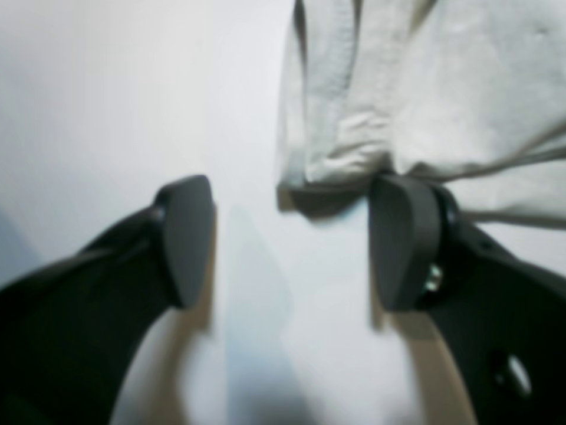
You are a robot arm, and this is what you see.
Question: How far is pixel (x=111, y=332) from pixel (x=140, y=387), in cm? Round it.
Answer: 8

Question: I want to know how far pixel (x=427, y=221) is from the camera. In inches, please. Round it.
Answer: 3

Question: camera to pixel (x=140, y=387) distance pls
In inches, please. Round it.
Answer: 5

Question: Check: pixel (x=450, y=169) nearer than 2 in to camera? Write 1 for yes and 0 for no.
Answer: 0

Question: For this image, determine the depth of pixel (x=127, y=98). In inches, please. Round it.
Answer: 5

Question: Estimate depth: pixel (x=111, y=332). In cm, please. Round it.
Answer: 7

